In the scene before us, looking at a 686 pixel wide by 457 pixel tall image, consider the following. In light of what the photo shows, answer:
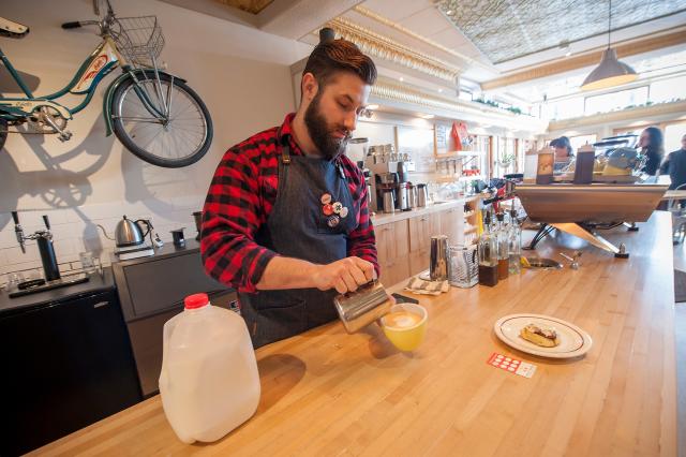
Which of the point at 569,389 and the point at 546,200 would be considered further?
the point at 546,200

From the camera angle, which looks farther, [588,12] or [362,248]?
[588,12]

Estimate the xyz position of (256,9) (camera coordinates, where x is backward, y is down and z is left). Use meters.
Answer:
(-2.82, -2.16, 0.85)

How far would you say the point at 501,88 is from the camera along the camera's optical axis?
629cm

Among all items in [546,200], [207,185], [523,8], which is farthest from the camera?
[523,8]

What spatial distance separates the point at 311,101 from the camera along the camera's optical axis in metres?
1.10

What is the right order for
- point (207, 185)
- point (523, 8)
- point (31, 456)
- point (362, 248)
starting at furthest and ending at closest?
1. point (523, 8)
2. point (207, 185)
3. point (362, 248)
4. point (31, 456)

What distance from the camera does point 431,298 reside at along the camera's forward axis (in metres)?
1.22

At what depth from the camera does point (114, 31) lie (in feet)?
7.14

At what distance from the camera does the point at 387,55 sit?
3945mm

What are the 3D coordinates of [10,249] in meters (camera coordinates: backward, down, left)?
(-1.94, 0.14, 2.25)

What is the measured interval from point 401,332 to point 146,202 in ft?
8.17

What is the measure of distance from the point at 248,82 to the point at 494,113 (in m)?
5.57

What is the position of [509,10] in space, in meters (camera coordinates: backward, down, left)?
(-3.38, -2.57, -1.96)

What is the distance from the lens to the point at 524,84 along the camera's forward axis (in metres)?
6.05

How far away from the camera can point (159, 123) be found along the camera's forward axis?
7.97 feet

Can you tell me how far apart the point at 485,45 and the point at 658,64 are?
742cm

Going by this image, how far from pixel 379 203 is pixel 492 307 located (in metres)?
2.70

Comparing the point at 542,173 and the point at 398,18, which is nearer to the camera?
the point at 542,173

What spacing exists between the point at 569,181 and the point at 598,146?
4.31 feet

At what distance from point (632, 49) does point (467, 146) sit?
2898 millimetres

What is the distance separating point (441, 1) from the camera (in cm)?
309

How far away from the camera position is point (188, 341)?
22.9 inches
